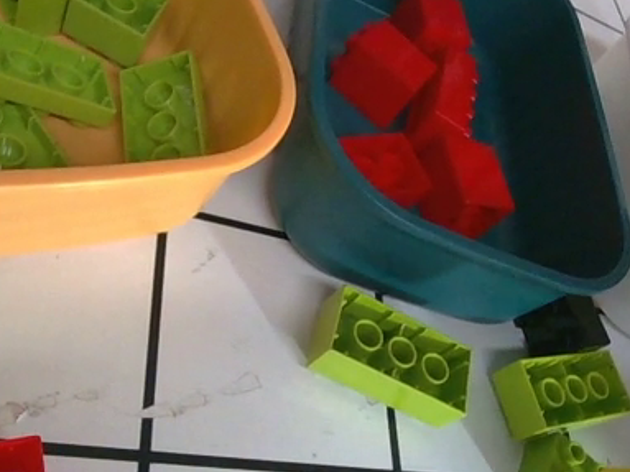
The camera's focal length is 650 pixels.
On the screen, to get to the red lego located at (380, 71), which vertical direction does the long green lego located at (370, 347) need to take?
up
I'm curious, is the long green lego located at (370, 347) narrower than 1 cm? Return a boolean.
false
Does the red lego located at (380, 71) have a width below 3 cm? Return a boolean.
false
